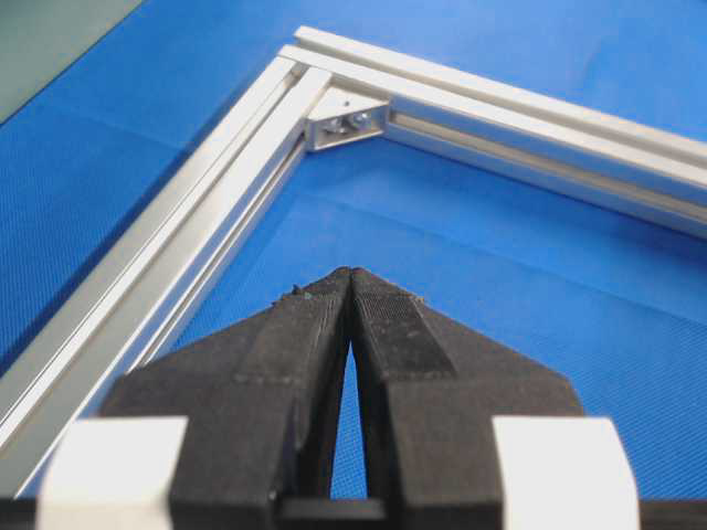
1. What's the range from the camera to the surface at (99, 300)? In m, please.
0.232 m
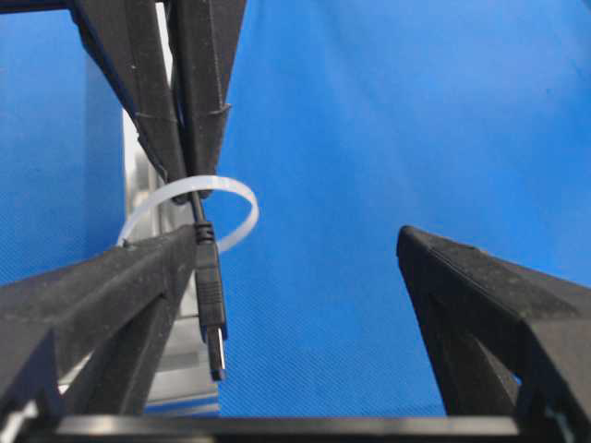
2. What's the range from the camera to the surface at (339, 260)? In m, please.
0.266 m
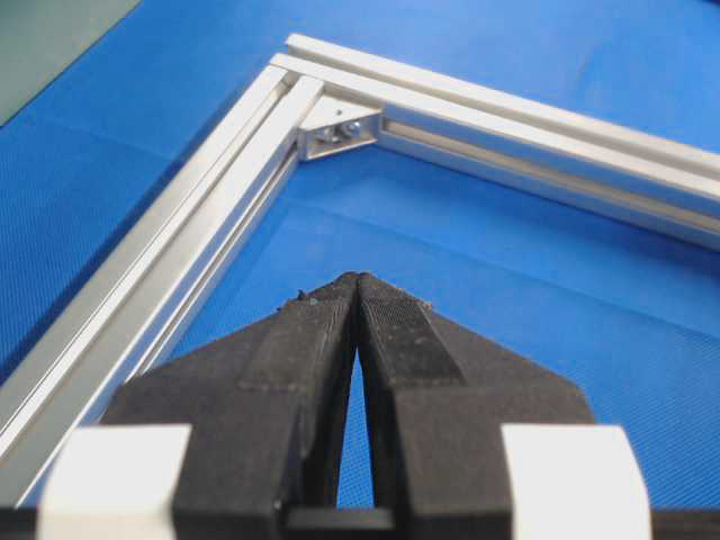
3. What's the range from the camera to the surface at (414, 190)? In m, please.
0.311 m
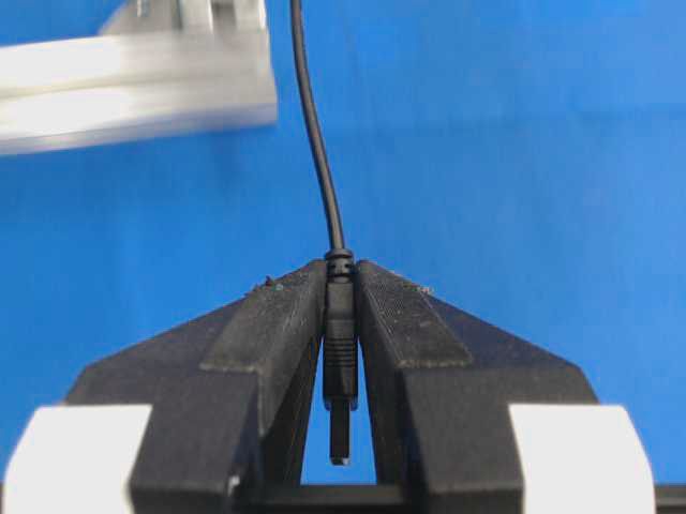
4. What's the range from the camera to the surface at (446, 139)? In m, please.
0.286 m
